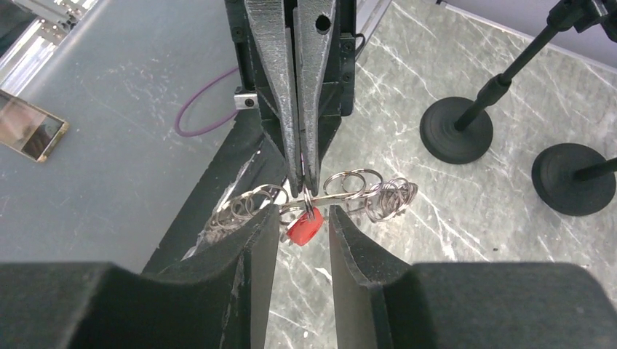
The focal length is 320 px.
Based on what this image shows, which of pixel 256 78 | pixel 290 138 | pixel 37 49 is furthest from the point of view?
pixel 37 49

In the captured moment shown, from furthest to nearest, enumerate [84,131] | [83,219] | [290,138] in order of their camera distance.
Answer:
[84,131], [83,219], [290,138]

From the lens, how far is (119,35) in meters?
0.581

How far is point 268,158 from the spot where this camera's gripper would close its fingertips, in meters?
0.362

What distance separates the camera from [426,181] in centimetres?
48.3

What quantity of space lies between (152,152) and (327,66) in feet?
1.421

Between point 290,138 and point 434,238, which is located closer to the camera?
point 290,138

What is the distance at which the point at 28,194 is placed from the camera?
20.04 inches

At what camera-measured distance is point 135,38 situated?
0.577 metres

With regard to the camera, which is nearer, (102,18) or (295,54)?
(295,54)

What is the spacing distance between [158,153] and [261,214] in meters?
0.453

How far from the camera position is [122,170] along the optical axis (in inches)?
20.09

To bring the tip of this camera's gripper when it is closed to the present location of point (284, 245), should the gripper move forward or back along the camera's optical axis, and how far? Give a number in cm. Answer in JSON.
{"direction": "forward", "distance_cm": 32.1}

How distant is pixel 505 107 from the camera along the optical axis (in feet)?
1.664

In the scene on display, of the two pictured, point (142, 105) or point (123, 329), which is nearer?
point (123, 329)

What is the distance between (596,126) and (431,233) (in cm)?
31.9

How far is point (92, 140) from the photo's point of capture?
1.730 ft

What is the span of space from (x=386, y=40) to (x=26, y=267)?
0.593 meters

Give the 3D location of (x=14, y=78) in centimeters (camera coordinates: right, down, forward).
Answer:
(-54.5, -17.1, 57.0)

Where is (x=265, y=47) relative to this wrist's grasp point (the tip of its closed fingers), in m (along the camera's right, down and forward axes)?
(-0.017, -0.078, 0.000)

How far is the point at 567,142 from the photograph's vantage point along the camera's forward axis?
18.68 inches

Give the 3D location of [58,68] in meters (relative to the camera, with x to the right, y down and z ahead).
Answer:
(-0.467, -0.191, 0.570)

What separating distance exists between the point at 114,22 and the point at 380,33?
49.7cm

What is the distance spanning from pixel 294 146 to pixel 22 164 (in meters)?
0.614

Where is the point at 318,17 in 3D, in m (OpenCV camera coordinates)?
(0.002, -0.074, 0.150)

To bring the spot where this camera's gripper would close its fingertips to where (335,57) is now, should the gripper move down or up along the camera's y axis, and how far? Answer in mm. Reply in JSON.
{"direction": "up", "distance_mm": 84}

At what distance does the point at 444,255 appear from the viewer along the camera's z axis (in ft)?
1.489
